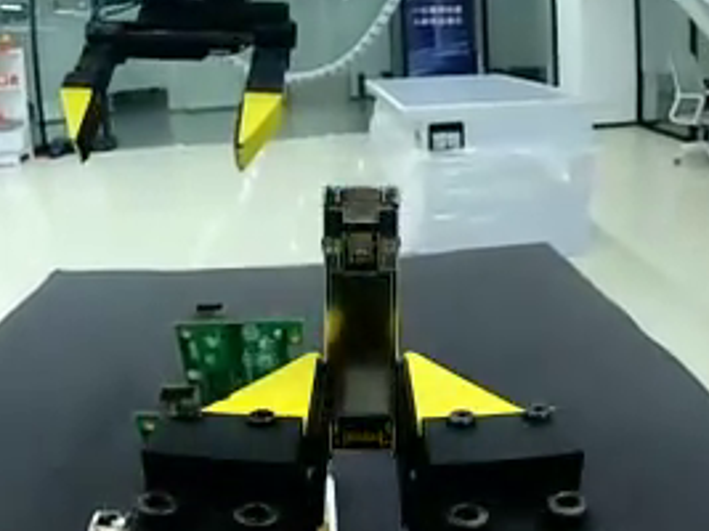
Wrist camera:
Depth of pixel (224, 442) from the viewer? Approximately 0.086 m.
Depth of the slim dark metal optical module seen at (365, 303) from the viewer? Approximately 0.113 m.
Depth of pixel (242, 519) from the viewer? Approximately 0.073 m.
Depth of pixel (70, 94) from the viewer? Approximately 0.283 m.
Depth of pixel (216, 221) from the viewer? Approximately 3.320 m.
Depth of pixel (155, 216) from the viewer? Approximately 3.475 m.
